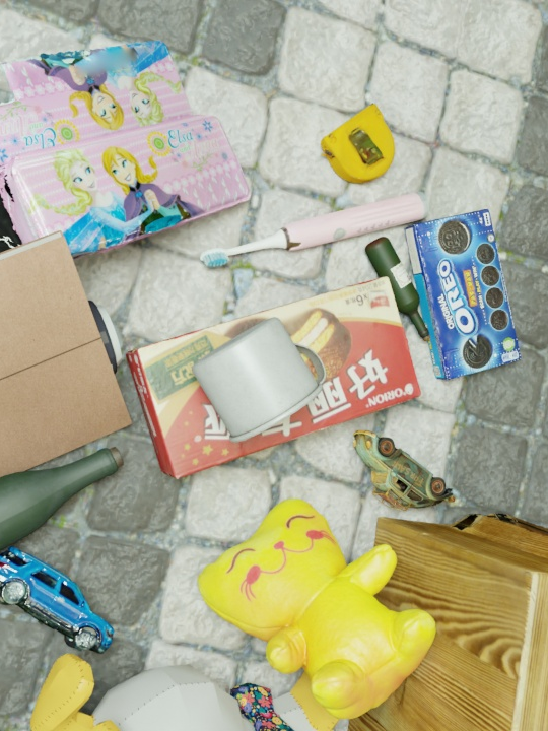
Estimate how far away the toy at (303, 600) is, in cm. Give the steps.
Endpoints: (259, 525), (400, 686)
True span ≈ 17.7 cm
Span in the image = sqrt((400 - 259)^2 + (686 - 525)^2) = 214 px
Focal length ≈ 930 px
Distance from the camera = focal length * true span / span in the image = 930 * 17.7 / 214 = 76.9 cm
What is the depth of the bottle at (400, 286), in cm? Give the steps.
Endpoints: (370, 242), (429, 339)
True span ≈ 10.6 cm
Span in the image = sqrt((429 - 370)^2 + (339 - 242)^2) = 114 px
Distance from the camera = focal length * true span / span in the image = 930 * 10.6 / 114 = 86.5 cm
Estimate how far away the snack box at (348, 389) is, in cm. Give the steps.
Endpoints: (144, 417), (406, 335)
True span ≈ 23.9 cm
Span in the image = sqrt((406 - 144)^2 + (417 - 335)^2) = 275 px
Distance from the camera = focal length * true span / span in the image = 930 * 23.9 / 275 = 80.8 cm
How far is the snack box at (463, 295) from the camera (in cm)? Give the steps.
Endpoints: (445, 217), (479, 371)
True span ≈ 15.0 cm
Span in the image = sqrt((479 - 445)^2 + (371 - 217)^2) = 158 px
Distance from the camera = focal length * true span / span in the image = 930 * 15.0 / 158 = 88.3 cm
